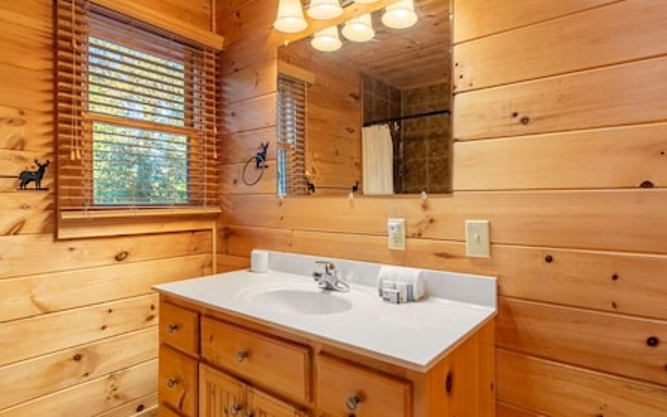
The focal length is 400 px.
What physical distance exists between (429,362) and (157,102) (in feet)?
5.77

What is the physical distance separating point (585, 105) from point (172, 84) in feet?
5.93

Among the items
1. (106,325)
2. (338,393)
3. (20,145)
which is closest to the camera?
(338,393)

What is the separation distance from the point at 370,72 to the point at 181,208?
3.80ft

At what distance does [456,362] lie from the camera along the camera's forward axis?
3.38ft

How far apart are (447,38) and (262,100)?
0.96 metres

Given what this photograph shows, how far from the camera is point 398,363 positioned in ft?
2.93

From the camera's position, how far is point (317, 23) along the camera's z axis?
1733 mm

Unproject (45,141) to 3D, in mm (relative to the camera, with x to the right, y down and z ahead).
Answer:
(-1177, -275, 1609)

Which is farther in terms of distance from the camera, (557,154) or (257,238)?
(257,238)

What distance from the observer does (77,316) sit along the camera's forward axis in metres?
1.72

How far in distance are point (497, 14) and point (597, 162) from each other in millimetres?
554

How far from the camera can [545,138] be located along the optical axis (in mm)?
1189

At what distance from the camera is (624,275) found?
1.08 m

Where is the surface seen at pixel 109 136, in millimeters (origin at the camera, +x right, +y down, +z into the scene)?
(-1004, -323, 1771)

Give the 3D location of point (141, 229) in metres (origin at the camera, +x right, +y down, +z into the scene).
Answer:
(-0.92, 0.10, 1.90)

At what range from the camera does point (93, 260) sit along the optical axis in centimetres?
177

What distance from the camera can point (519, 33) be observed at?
1.23 meters

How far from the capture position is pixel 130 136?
6.08 ft

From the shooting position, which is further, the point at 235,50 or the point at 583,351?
the point at 235,50

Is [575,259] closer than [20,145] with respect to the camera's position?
Yes

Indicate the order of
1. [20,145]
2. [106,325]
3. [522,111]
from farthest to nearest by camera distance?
[106,325] > [20,145] > [522,111]

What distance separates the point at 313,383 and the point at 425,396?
33 centimetres
